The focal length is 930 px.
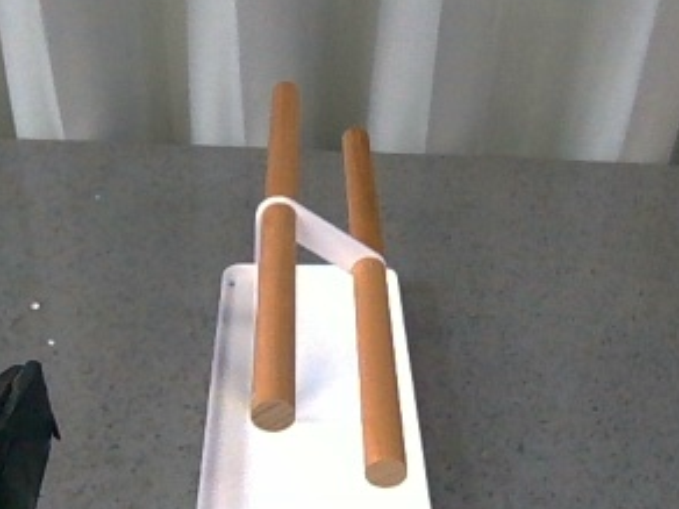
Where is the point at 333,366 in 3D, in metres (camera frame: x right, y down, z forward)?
(-0.003, 0.061, 0.519)

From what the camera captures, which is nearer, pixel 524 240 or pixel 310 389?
pixel 310 389

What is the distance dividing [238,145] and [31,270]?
0.21 m

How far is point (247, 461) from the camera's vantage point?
461 millimetres

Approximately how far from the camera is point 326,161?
729mm

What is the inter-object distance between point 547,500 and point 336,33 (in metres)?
0.40

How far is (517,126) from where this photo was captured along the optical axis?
0.75 meters

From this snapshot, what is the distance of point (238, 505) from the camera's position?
1.436 ft

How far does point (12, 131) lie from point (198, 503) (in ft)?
1.47

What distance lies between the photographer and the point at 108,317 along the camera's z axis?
0.55m

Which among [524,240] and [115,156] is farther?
[115,156]

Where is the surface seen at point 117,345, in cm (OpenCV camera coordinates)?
(-12.7, 5.1, 53.1)

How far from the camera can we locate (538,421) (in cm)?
49.8

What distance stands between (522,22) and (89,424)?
427 mm

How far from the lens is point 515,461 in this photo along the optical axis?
1.559 feet

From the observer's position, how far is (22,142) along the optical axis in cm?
72.4

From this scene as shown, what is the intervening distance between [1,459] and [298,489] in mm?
371

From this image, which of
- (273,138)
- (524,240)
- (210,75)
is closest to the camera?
(273,138)

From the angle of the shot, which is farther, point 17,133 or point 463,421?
point 17,133

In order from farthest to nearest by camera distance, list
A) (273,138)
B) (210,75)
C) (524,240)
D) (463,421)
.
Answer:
(210,75) > (524,240) > (463,421) > (273,138)

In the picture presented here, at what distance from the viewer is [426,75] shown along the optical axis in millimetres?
692

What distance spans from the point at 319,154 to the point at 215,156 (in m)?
0.08

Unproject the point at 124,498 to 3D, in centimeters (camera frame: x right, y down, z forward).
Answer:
(-10.2, 11.5, 44.2)
